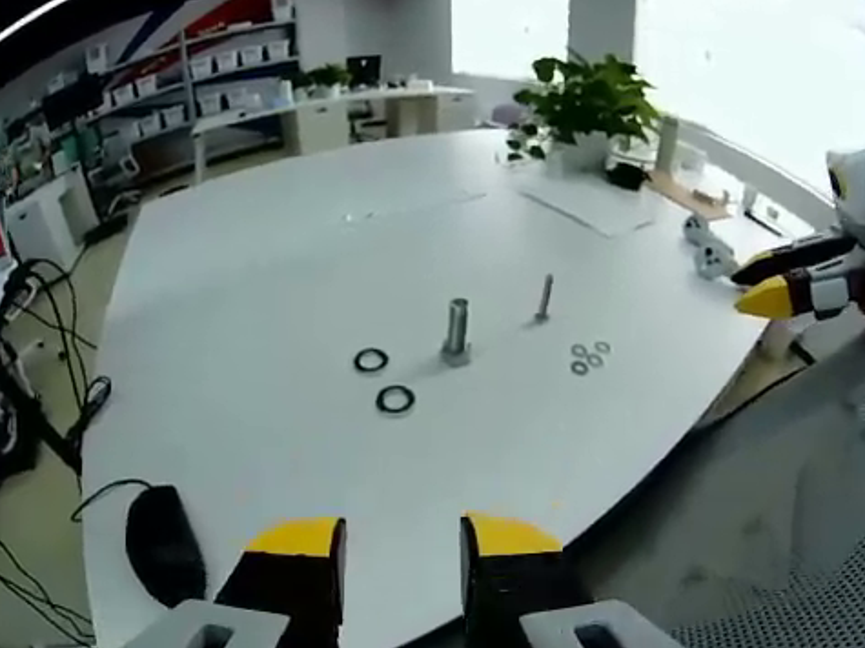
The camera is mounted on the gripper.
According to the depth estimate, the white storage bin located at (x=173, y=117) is 387.8 cm from the camera.
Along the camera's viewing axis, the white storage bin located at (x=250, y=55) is 379.8 cm out.
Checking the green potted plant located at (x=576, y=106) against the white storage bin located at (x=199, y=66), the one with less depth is the green potted plant.
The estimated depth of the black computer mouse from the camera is 22.7 cm.
